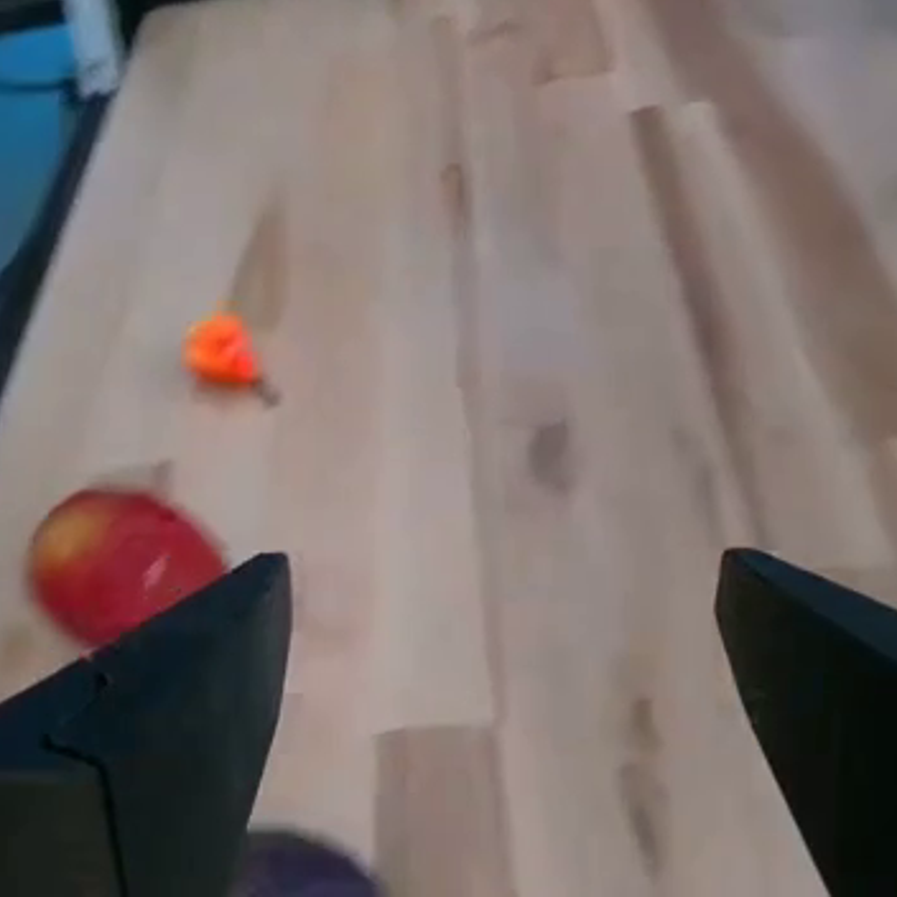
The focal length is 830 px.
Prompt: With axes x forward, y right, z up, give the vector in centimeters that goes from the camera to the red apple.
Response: (26.0, -10.1, -3.6)

